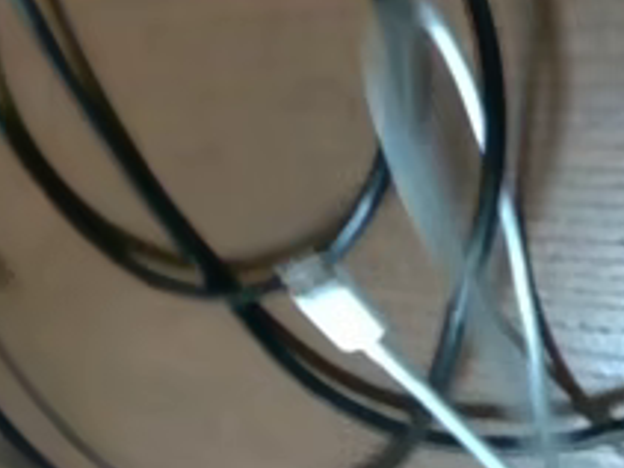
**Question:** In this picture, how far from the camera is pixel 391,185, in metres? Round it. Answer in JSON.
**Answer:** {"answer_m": 0.21}

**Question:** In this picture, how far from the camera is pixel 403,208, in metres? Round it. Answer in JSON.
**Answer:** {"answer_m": 0.21}

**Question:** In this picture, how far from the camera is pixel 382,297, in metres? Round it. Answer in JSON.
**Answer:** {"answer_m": 0.22}

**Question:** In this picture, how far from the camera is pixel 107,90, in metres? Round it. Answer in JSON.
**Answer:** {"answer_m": 0.25}

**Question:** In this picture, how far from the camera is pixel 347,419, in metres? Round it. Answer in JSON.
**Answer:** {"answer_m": 0.24}

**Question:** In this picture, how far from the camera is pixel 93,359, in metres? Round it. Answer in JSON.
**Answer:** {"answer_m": 0.29}

